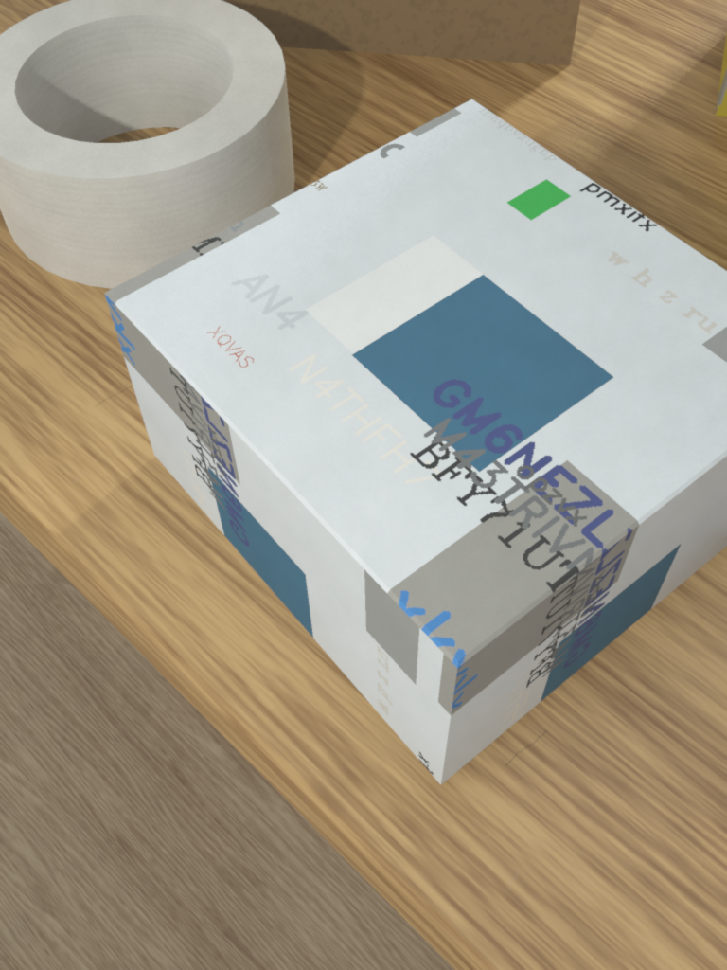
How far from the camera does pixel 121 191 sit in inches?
12.82

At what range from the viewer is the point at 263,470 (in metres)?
0.232

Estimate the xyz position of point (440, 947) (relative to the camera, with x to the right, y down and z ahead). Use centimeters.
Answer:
(1.9, 11.6, 25.3)

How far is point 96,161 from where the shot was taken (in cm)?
32.6

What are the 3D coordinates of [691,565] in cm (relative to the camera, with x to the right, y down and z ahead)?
(9.1, 2.2, 28.0)

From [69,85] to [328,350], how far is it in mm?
209

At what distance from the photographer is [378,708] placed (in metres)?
0.264

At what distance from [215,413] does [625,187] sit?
224 millimetres

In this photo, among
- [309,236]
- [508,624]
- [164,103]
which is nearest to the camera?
[508,624]

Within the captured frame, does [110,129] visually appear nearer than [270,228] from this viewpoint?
No

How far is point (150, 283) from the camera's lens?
0.261 m

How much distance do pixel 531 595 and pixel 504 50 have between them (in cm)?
30.8

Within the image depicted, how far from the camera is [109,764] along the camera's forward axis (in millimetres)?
1214

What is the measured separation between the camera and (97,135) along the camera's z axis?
1.336 ft

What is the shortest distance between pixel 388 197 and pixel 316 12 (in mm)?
197

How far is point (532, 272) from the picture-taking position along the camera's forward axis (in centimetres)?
26.1

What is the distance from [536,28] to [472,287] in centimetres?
22.1

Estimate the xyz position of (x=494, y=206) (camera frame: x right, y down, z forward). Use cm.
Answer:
(3.6, -7.6, 27.6)

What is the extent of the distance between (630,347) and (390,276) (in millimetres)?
63

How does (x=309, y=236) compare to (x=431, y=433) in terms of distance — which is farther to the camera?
(x=309, y=236)

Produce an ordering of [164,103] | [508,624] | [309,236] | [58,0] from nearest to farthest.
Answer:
[508,624] → [309,236] → [164,103] → [58,0]

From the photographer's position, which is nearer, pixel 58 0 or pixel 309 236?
pixel 309 236

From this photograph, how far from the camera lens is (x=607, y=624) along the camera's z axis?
0.853 feet
